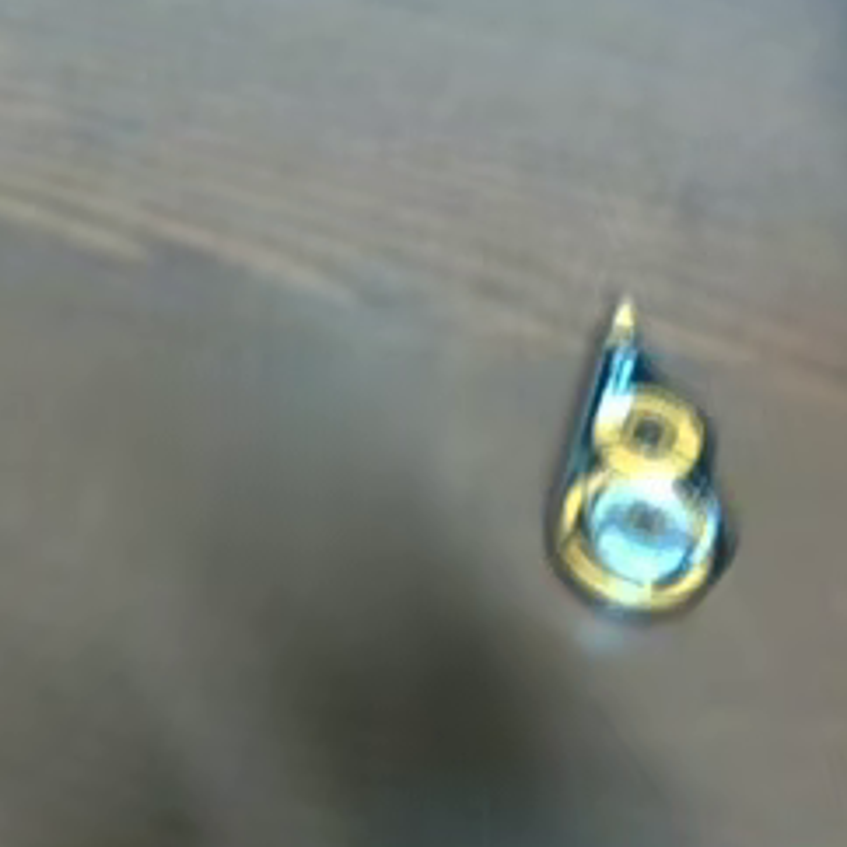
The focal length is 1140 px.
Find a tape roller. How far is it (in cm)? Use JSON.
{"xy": [638, 523], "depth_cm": 28.5}
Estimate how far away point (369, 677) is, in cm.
26.8
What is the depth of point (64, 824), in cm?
24.1
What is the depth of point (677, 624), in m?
0.285
